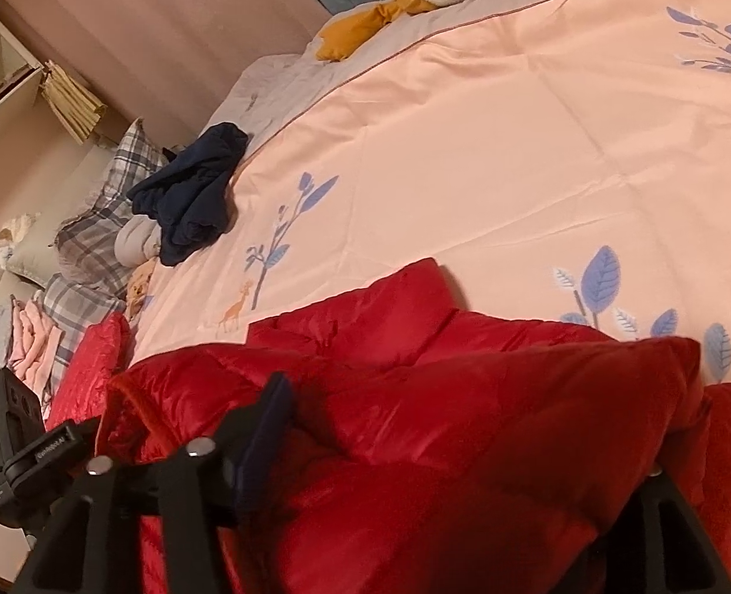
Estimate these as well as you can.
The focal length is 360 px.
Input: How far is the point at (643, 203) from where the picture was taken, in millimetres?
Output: 173 mm.
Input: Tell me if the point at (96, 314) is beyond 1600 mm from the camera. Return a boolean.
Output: False
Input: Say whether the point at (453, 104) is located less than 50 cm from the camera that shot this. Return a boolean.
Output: True
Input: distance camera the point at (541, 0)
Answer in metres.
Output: 0.290 m.
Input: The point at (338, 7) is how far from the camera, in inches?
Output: 34.7 in.
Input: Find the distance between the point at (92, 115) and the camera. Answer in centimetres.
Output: 105.9 cm.
